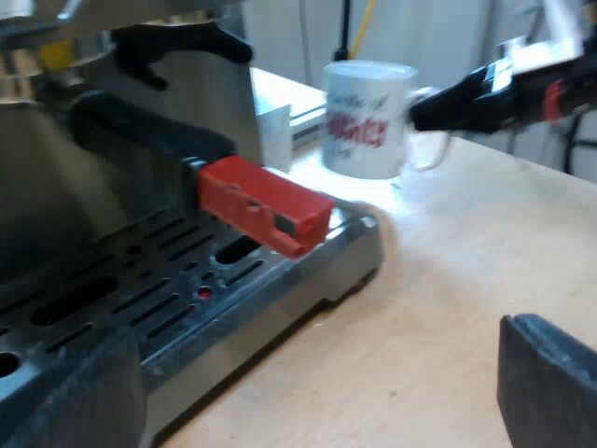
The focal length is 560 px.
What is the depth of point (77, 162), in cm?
36.7
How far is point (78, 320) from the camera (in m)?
0.333
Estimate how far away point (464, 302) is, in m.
0.443
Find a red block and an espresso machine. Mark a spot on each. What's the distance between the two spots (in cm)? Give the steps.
Red block: pixel (266, 205), depth ≈ 17.9 cm
Espresso machine: pixel (112, 187), depth ≈ 39.7 cm
Offset across the image ≈ 12.5 cm
Depth offset = 39.7 − 17.9 = 21.8 cm
Straight-line distance = √(offset across the image² + depth offset²) = √(12.5² + 21.8²) = 25.1 cm
